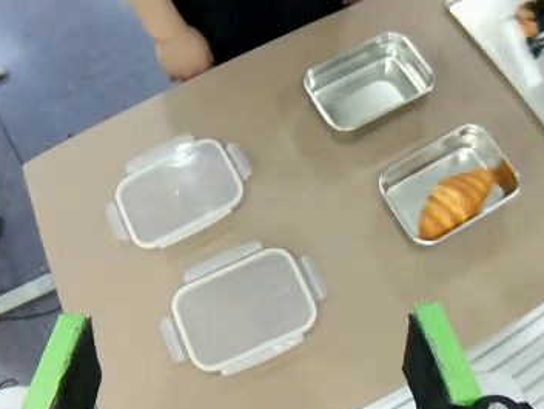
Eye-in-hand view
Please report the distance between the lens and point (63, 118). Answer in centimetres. 203.5 centimetres
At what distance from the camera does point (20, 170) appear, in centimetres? 198.6 centimetres
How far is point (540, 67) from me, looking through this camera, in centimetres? 86.6 centimetres
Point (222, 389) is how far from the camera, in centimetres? 74.3 centimetres
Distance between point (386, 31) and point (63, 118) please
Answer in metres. 1.493 metres
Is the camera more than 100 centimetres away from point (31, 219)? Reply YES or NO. YES
